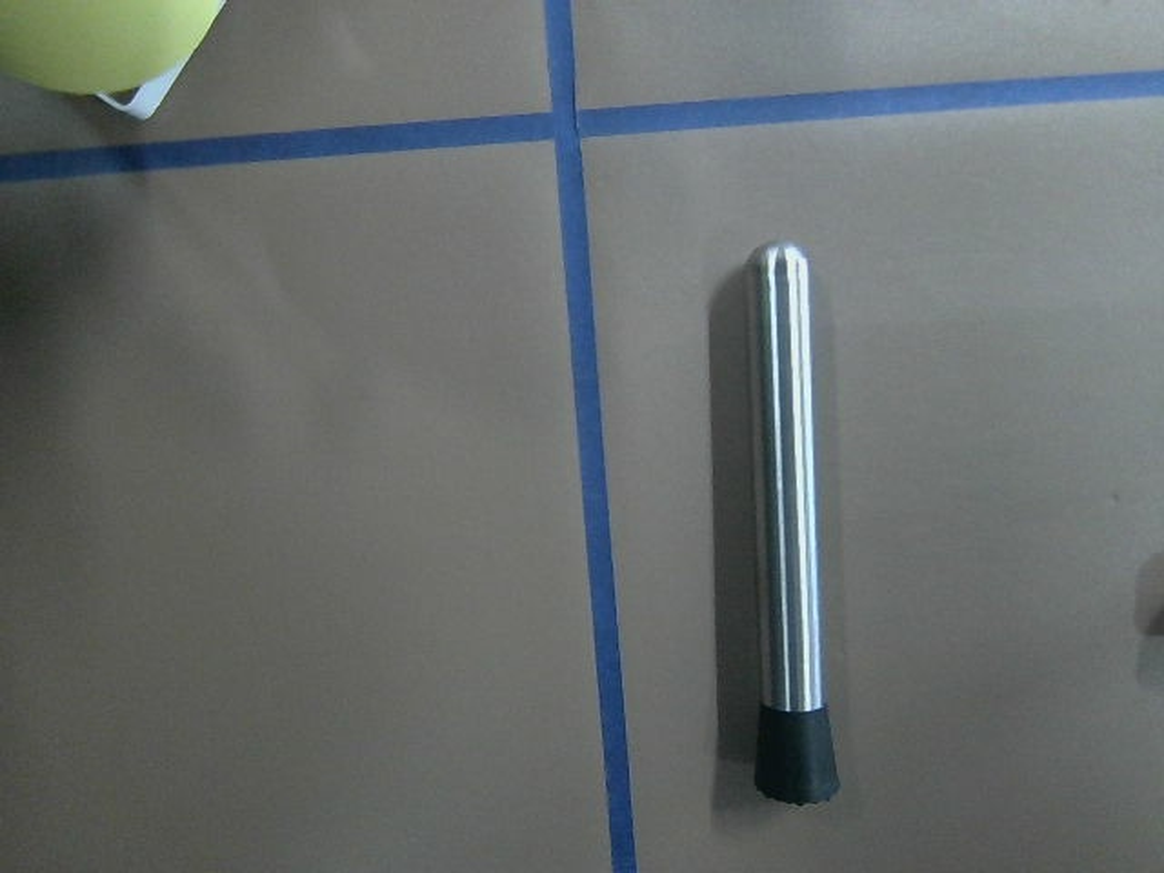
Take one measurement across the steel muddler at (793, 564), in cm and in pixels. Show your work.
True size ≈ 21.0 cm
Opposite edges: (791, 244), (796, 804)
Size in pixels = √((796 - 791)² + (804 - 244)²) = 560 px
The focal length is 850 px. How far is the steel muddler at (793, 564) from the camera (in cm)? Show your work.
Distance from the camera = focal length × true size / size in pixels = 850 × 21.0 / 560 = 31.9 cm
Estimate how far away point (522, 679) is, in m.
0.336
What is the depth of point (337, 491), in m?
0.326
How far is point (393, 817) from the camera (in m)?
0.340
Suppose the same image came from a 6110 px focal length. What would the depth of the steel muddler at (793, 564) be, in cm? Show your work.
Distance from the camera = focal length × true size / size in pixels = 6110 × 21.0 / 560 = 229.1 cm
